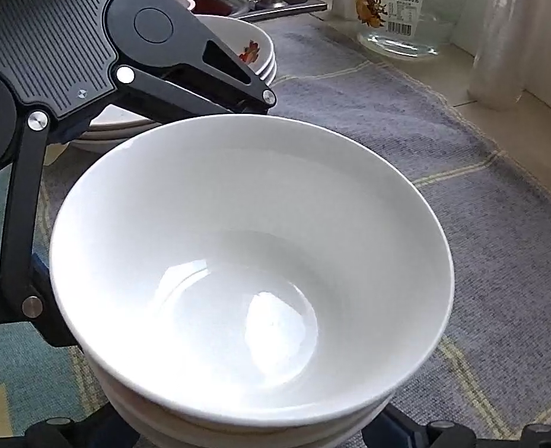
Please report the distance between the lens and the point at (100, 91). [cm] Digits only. 14.8
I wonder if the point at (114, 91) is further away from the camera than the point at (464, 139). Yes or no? no
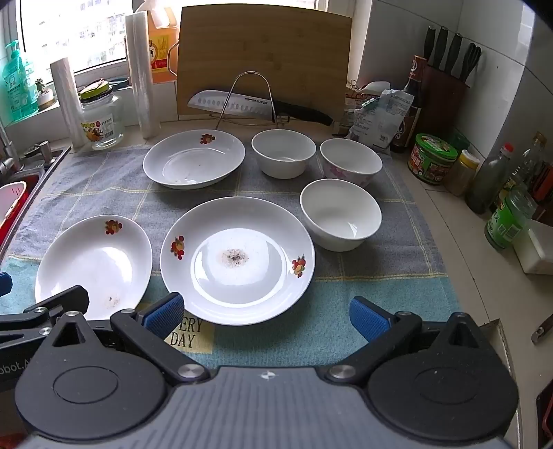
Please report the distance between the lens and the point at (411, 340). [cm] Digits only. 7.5
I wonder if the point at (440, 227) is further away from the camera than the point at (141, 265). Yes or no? yes
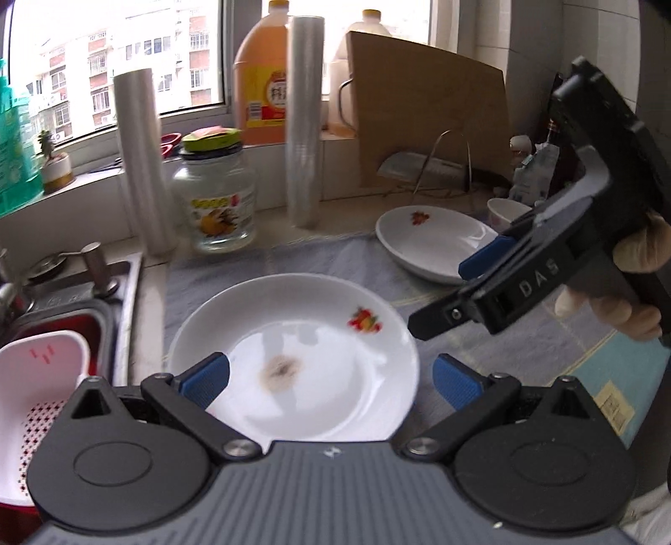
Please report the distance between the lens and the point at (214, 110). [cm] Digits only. 47.0
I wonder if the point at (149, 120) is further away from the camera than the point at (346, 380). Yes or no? yes
